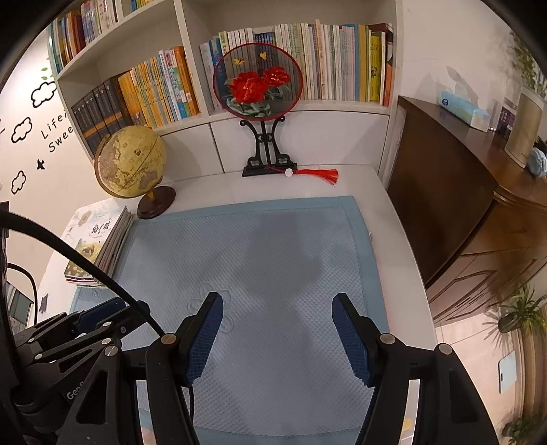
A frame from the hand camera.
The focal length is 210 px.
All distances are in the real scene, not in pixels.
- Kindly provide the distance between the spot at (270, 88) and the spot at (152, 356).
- 49.5 cm
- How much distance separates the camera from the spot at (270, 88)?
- 37.7 cm
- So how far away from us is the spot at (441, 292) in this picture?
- 40.8 cm
